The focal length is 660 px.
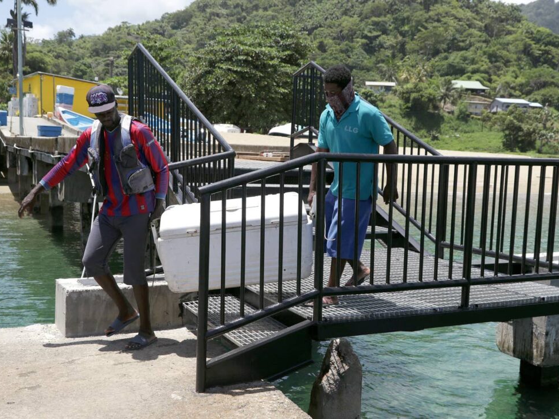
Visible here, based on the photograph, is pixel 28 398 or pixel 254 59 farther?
pixel 254 59

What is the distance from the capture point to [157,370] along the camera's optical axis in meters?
4.14

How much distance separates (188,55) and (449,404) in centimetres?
4296

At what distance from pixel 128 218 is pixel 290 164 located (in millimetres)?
1266

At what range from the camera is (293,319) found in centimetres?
447

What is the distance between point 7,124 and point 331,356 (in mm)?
31325

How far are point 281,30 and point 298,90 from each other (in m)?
38.0

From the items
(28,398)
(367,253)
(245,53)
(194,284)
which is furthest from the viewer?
(245,53)

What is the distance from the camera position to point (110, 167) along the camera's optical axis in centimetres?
445

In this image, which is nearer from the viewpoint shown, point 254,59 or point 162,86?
point 162,86

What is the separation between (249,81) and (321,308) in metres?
38.7

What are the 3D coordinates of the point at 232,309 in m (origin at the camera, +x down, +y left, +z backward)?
(0.73, 0.34, -4.82)

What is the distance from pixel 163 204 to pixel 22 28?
2385 centimetres

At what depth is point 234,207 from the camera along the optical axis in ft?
14.1

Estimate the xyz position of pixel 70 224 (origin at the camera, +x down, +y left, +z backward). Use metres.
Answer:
(0.46, 6.40, -20.17)

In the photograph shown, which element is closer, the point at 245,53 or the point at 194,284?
the point at 194,284

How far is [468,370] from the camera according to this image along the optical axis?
23.0 ft

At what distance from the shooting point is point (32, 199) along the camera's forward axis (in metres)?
4.47

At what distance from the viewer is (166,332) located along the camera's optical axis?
505 cm

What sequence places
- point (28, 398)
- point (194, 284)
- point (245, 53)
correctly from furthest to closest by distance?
point (245, 53) > point (194, 284) > point (28, 398)

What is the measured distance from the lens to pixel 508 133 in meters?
75.7

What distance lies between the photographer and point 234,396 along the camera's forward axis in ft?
12.2

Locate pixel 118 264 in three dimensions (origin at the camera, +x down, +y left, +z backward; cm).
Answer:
(115, 338, -1382)
